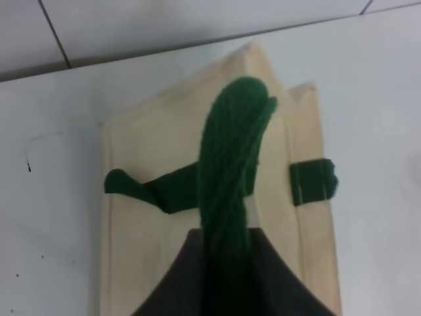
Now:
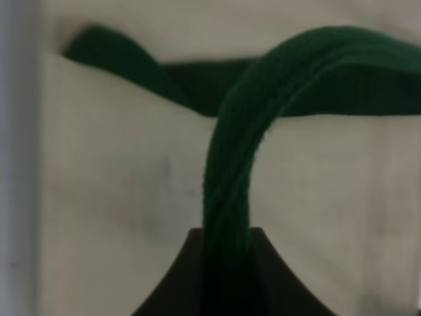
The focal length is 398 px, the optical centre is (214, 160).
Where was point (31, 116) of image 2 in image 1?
[91, 220]
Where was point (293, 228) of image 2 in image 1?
hidden
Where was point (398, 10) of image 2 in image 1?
[329, 142]
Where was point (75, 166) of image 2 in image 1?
[118, 252]
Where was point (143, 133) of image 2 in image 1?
[163, 228]
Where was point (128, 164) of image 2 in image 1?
[154, 249]
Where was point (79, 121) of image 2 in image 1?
[122, 221]
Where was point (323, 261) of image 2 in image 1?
out of view
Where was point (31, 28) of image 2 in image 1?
[94, 165]
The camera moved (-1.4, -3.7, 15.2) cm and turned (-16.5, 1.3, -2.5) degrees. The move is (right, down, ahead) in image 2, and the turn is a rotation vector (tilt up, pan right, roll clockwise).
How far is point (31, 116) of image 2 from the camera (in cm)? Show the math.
In image 1: (91, 220)
Lens distortion: small
Without the rotation = (91, 220) rotated by (16.5, -1.3, 2.5) degrees = (81, 99)
Shift in x = 81 - 31 = 50 px
Pixels from centre = 81 - 214 = -133 px
Depth = (focal length * move right - pixels from centre * move ahead) / shift = (398 * (-1.4) - (-133) * 15.2) / 50 = (-557.2 - (-2021.6)) / 50 = 1464.4 / 50 = 29.3 cm
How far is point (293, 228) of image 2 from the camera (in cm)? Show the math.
In image 1: hidden, so can't triangulate
Depth by eye ~ 33.6 cm
